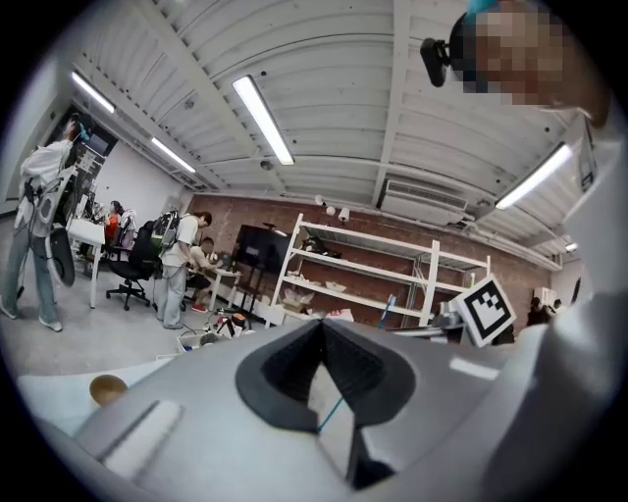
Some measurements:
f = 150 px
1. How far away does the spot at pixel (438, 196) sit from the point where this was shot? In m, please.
1.839 m
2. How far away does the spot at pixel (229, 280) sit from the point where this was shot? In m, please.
2.998 m
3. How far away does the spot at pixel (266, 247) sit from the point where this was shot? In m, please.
2.558 m
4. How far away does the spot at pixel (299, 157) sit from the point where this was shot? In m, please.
2.028 m
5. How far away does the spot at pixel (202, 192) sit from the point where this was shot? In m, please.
4.058 m
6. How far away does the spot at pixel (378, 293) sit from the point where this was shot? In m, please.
2.420 m
